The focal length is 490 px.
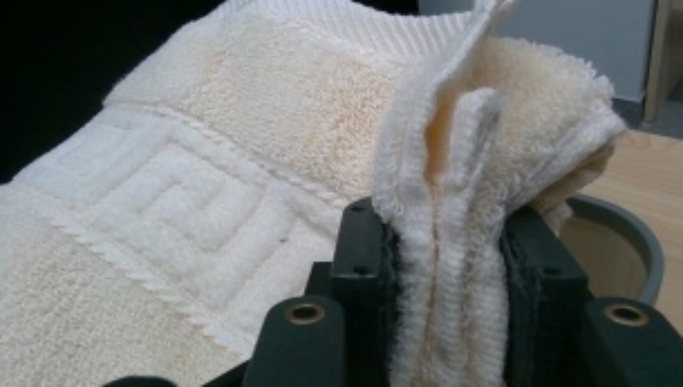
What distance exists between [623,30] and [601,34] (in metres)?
0.055

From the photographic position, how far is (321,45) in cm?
12.4

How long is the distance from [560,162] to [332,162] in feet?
0.148

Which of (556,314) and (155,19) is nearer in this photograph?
(556,314)

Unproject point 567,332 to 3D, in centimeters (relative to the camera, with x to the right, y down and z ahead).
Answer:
(3.5, 2.1, 7.1)

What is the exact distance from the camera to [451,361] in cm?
7.8

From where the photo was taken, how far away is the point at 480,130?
81mm

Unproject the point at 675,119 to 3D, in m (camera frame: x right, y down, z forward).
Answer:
(0.900, -0.201, 1.226)

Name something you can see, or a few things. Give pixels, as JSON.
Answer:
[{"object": "raised Greek-key band", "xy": [171, 206]}]

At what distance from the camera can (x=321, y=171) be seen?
0.338ft

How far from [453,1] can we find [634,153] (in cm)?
109.8

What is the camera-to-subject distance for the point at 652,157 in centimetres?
35.2

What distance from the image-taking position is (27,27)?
2.728 feet

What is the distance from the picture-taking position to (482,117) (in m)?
0.081

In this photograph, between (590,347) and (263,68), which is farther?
(263,68)

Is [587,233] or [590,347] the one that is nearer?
[590,347]

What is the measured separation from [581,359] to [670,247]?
0.275m

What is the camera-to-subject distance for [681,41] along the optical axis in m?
1.260
